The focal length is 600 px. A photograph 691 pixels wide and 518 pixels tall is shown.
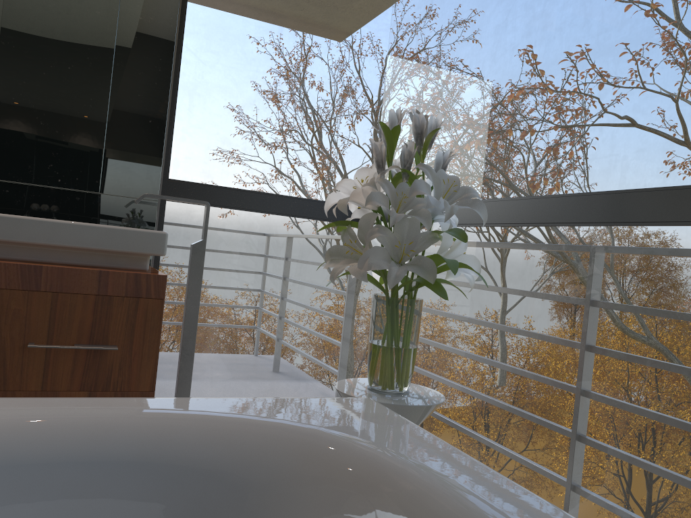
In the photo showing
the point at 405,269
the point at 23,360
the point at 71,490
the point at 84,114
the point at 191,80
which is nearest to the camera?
the point at 71,490

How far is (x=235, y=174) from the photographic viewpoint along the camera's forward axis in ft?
16.6

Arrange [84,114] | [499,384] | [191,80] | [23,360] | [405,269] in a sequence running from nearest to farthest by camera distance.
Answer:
[405,269], [23,360], [84,114], [191,80], [499,384]

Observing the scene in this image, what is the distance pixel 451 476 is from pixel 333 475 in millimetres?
206

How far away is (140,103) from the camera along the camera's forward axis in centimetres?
243

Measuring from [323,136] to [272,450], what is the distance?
181 inches

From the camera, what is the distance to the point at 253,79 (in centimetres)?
515

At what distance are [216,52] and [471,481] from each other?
469cm

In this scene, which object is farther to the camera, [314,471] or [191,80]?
[191,80]

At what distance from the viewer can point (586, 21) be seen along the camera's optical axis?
366cm

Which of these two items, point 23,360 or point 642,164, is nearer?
point 23,360

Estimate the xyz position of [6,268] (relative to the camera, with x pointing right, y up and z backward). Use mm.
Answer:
(-1049, -47, -1852)

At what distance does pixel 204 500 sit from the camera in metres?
1.05

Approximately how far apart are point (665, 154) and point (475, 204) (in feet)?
6.97

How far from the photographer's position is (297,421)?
3.83 feet

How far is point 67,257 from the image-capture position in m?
2.02

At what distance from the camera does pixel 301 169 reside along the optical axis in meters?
5.34

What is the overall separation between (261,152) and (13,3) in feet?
9.73

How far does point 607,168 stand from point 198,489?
10.1 ft

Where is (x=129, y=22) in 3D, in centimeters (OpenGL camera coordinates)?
(-87, 93, -240)

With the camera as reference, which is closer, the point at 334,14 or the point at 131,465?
the point at 131,465

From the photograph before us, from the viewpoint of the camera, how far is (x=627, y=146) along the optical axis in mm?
3383

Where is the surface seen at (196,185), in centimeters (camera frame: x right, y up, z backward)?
(-64, 29, -255)
